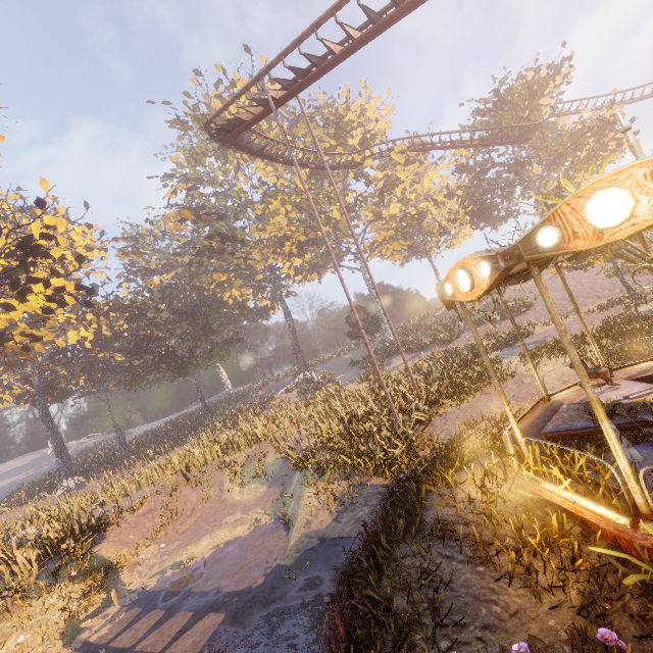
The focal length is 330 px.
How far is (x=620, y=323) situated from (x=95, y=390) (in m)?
59.5

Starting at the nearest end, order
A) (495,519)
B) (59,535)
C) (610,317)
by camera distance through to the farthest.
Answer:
(495,519) → (59,535) → (610,317)

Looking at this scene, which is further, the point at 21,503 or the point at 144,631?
the point at 21,503

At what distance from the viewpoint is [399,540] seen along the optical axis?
21.3 feet

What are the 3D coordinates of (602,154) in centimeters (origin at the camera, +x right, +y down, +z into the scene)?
(2561, -1595, 3030)

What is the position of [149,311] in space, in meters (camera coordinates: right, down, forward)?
(-22.96, -1.92, 42.34)

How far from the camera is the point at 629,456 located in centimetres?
523

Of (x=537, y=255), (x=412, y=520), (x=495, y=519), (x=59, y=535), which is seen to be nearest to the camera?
(x=537, y=255)

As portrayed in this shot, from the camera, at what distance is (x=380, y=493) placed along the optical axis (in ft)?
33.3

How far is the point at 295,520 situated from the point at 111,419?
46.6 meters

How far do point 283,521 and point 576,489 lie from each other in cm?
976

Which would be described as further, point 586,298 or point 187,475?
point 586,298

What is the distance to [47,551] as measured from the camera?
12820mm

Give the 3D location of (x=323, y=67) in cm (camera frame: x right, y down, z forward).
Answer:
(-10, -1045, 1319)

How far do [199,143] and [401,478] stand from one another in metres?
45.0

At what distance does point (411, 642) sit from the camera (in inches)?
170

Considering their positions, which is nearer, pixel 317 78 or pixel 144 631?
pixel 144 631

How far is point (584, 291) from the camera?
78.0ft

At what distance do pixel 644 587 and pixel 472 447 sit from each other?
5.80m

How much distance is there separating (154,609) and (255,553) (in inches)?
120

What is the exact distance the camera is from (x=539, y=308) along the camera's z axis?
25.2 metres

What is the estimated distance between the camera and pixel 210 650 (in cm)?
705

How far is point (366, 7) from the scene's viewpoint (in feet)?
36.3
